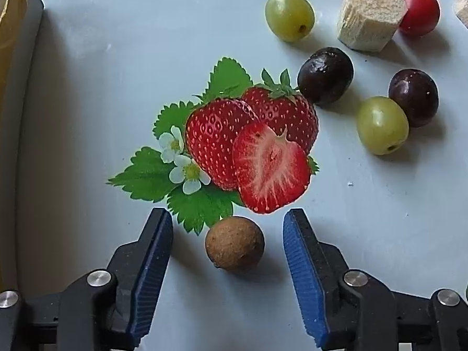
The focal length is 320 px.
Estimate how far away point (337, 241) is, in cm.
12.6
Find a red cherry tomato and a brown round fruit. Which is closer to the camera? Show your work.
Red cherry tomato: pixel (421, 19), depth ≈ 15.1 cm
Brown round fruit: pixel (235, 238), depth ≈ 10.8 cm
Comparison: 10.8 < 15.1
Answer: brown round fruit
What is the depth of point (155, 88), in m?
0.148
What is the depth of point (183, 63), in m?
0.153
